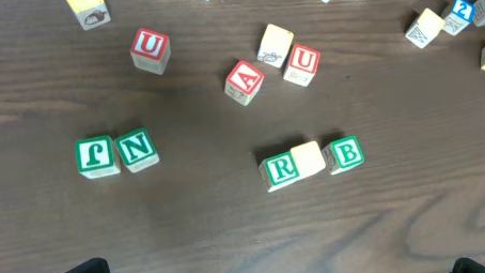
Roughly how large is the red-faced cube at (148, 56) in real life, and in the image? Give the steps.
True size ≈ 4.0 cm
Opposite edges: (144, 70), (157, 32)
Apparent size = √((157 - 144)² + (70 - 32)²) = 40 px
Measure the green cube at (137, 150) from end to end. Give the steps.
True size ≈ 3.6 cm
Opposite edges: (129, 132), (145, 167)
Apparent size = √((145 - 129)² + (167 - 132)²) = 38 px
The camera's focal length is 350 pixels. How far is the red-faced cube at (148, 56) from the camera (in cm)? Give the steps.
Depth = focal length × true size / apparent size = 350 × 4.0 / 40 = 35.0 cm
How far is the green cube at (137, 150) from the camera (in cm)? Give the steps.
Depth = focal length × true size / apparent size = 350 × 3.6 / 38 = 33.2 cm
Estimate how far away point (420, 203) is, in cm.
39.7
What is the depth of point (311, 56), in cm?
38.0
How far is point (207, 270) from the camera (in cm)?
33.2
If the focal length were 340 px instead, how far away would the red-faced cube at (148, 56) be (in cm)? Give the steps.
Depth = focal length × true size / apparent size = 340 × 4.0 / 40 = 34.0 cm
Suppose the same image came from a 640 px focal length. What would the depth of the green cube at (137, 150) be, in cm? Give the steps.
Depth = focal length × true size / apparent size = 640 × 3.6 / 38 = 60.6 cm
